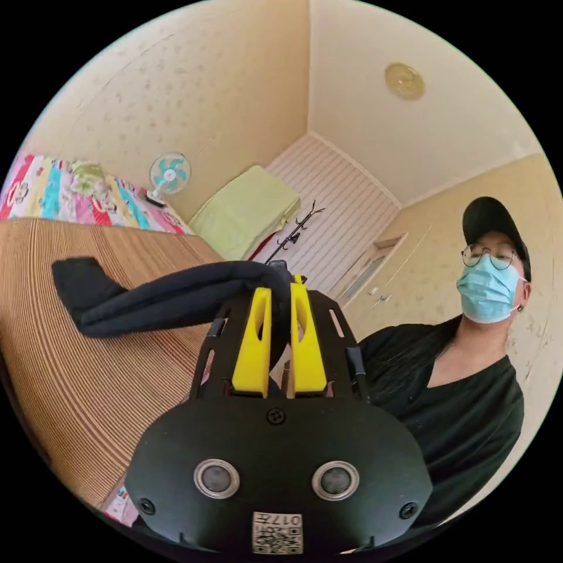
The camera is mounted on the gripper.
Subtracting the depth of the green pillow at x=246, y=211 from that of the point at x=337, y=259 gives 55 centimeters.
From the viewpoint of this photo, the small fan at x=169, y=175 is 94 centimeters away.
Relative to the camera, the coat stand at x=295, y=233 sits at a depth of 234 centimeters.
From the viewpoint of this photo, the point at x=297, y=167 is 222 centimeters away.
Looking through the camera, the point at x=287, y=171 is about 224 centimeters away.
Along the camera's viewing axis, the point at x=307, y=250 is 246 centimeters out.
